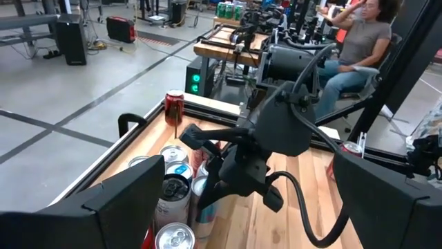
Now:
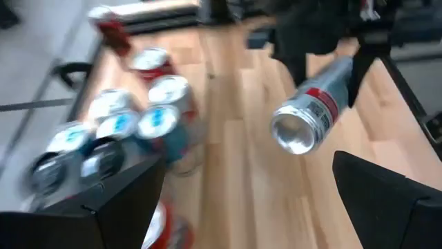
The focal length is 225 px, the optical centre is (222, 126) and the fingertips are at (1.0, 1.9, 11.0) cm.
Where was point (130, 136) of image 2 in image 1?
[187, 182]
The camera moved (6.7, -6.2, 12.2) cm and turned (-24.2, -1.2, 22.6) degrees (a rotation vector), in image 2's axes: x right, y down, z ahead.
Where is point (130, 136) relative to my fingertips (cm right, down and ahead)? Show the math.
Same point in image 1: (187, 182)
Lens distortion: small
With the camera's turn undone = (187, 182) rotated by (24.2, 1.2, -22.6) degrees = (198, 96)
Parallax in x = 198 - 130 = 68 px
Pixels from centre = 198 - 222 = -24 px
Depth = (focal length * move right - pixels from centre * move ahead) / parallax = (225 * 6.7 - (-24) * 12.2) / 68 = (1507.5 - (-292.8)) / 68 = 1800.3 / 68 = 26.5 cm
Right of the camera = (x - centre x) * depth / focal length = (130 - 222) * 26.5 / 225 = -10.8 cm
Down from the camera = (y - centre y) * depth / focal length = (136 - 126) * 26.5 / 225 = 1.2 cm
Offset = (right, down, depth) - fingertips = (-10.8, 1.2, 26.5) - (1.0, 1.9, 11.0) = (-11.8, -0.7, 15.5) cm
Between the fingers? no
